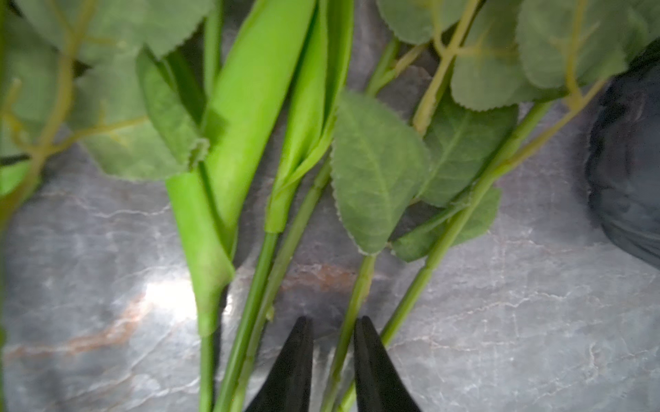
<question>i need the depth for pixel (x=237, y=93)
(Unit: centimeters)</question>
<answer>It's roughly 6.8 cm from the lens.</answer>
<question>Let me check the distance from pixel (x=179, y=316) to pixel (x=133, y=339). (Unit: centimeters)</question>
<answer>Around 1.9 cm.</answer>
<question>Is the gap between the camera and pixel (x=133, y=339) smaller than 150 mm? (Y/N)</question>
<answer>Y.</answer>
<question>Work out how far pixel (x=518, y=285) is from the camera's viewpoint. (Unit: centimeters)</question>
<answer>I'd say 11.2 cm.</answer>
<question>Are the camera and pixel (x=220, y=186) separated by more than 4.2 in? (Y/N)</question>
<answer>N.</answer>
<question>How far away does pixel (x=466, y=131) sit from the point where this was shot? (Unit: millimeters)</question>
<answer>Roughly 84 mm from the viewpoint.</answer>
